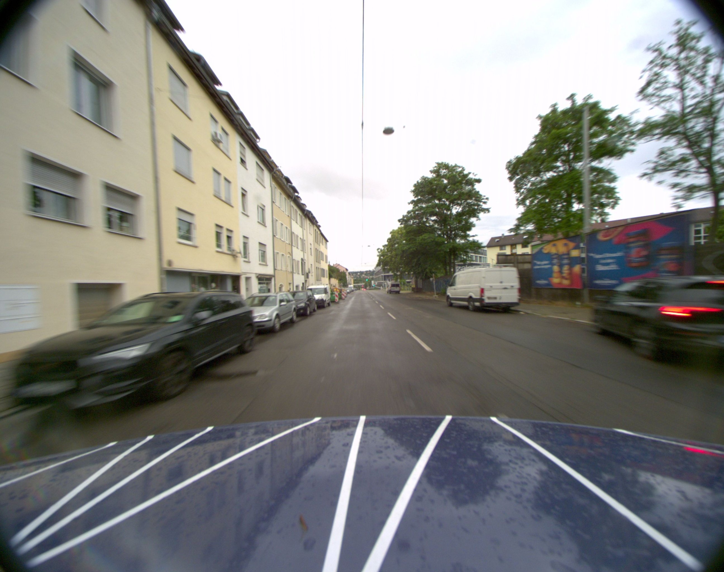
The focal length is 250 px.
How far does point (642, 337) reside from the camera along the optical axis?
464cm

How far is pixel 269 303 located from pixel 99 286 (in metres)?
5.51

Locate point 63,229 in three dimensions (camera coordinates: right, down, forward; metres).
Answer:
(-7.74, -1.53, 6.57)

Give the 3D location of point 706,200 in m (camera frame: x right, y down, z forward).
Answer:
(17.99, -4.60, 13.33)

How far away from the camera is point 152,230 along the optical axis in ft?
30.9

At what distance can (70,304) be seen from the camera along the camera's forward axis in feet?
21.8

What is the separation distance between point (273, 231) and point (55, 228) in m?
17.5

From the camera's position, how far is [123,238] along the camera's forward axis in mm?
8546

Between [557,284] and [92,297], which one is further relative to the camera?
[557,284]

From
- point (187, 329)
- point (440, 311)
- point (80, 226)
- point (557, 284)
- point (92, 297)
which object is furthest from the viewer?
point (440, 311)

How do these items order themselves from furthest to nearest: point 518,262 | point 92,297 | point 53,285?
point 518,262 → point 92,297 → point 53,285

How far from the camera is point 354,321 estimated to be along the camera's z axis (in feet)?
40.6

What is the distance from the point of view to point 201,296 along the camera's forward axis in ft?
41.5

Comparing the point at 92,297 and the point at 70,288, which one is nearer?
the point at 70,288

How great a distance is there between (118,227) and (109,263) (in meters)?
1.85

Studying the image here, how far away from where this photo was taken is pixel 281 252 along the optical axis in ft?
84.5

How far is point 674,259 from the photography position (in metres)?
8.46

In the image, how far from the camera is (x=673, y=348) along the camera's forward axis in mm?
3787

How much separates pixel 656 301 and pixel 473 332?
4970 mm

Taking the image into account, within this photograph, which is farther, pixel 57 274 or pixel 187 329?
pixel 57 274

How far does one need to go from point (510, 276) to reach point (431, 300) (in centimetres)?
1641

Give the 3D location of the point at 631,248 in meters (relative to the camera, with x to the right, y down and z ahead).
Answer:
(10.30, -1.55, 9.79)

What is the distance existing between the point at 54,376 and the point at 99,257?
630cm
